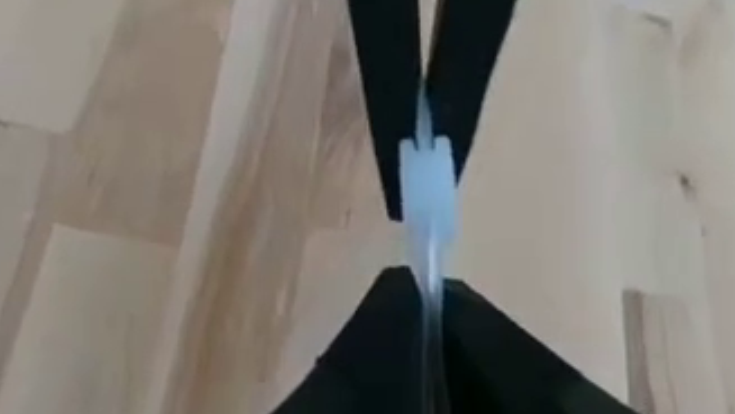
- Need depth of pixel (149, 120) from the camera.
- Roughly 0.273 meters.
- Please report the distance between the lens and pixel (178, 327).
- Roughly 0.247 meters.
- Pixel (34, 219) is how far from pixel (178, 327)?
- Roughly 0.062 meters.
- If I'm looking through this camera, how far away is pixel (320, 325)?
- Roughly 0.261 meters.
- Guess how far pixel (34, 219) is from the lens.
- Roughly 0.247 meters.
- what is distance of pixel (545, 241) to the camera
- Roughly 0.300 meters.
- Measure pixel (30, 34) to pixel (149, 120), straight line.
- Roughly 0.057 meters.
